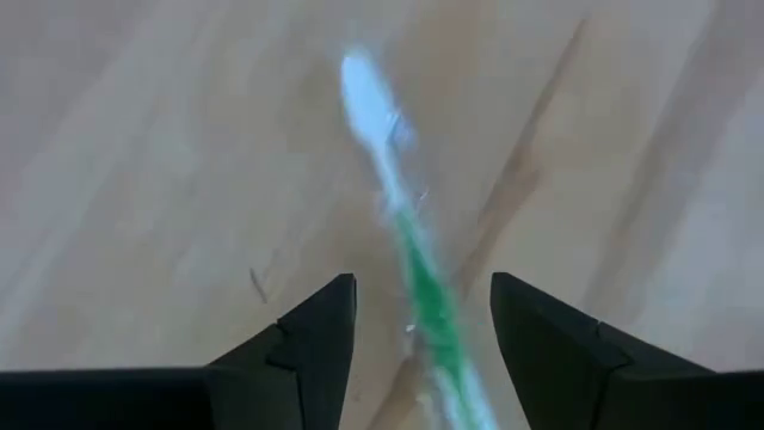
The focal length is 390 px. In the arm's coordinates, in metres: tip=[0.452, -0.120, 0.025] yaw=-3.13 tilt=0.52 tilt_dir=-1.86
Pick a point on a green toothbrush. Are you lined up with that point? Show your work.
Green toothbrush: pixel (417, 281)
Going straight down, the gripper lands at: (401, 284)
Offset right in the image ≈ 0.006 m
Offset up in the image ≈ 0.002 m
Image right, in the arm's axes = (cos(yaw), sin(yaw)) = (cos(-3.13), sin(-3.13)) = (-1.000, -0.012)
Image up, in the arm's axes = (-sin(yaw), cos(yaw)) = (0.012, -1.000)
Move = offset right × image right + offset up × image up = 0.006 × (-1.000, -0.012) + 0.002 × (0.012, -1.000) = (-0.006, -0.002) m
Target = tip + move = (0.452, -0.120) + (-0.006, -0.002) = (0.446, -0.122) m
Length of the move = √((-0.006)² + (-0.002)²) = 0.006 m
Lined up (within 0.02 m)? 0.006 < 0.02, so yes
